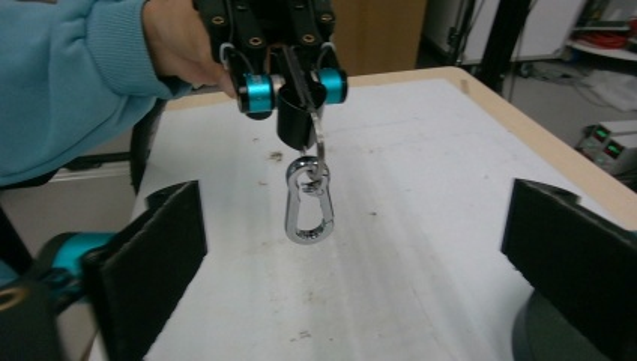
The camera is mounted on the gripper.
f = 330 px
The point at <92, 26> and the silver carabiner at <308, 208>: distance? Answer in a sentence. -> That's roughly 9.7 inches.
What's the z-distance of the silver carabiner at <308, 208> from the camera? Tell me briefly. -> About 14.2 inches from the camera.
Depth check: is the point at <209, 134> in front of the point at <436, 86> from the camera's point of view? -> Yes
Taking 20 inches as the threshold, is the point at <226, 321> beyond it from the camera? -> No
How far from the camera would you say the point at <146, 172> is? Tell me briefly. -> Approximately 16.4 inches.
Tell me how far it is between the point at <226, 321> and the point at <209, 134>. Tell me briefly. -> Around 11.6 inches, point to point.
